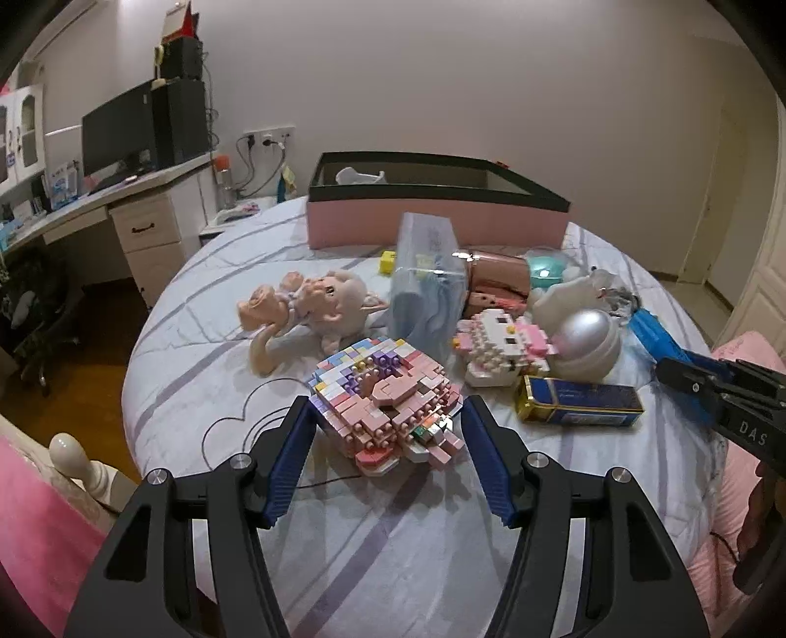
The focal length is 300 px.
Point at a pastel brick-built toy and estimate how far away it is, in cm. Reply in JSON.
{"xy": [386, 402], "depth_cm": 10.1}
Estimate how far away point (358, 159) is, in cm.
42.4
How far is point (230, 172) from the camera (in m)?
1.143
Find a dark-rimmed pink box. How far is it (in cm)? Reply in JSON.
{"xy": [492, 207], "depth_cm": 26.7}
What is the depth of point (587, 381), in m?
0.136
